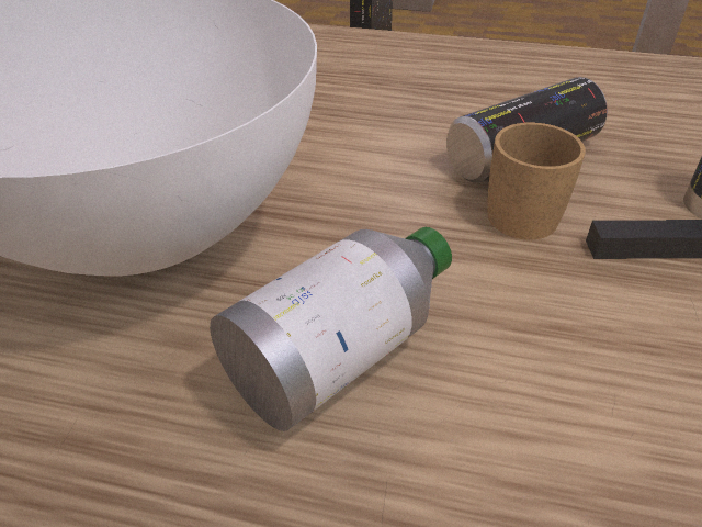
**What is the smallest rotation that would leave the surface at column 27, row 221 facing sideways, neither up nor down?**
13°.

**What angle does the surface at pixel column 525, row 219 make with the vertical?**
6°.

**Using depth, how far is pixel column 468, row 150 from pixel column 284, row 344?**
0.26 m.

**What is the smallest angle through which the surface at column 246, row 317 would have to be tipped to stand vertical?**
82°.

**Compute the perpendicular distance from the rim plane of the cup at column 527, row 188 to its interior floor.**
0.06 m.

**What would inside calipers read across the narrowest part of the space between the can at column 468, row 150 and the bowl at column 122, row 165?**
0.13 m.

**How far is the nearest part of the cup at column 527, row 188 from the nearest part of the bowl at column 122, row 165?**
0.13 m.

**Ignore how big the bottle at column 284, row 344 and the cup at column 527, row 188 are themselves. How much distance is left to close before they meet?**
0.08 m.

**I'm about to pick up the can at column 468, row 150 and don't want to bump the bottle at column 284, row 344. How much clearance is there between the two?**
0.11 m.

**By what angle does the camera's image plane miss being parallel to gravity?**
42°.

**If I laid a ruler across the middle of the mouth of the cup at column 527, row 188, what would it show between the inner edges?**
0.05 m.

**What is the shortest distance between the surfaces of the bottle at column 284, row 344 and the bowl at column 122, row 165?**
0.04 m.

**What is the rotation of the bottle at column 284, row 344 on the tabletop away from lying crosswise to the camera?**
43°.

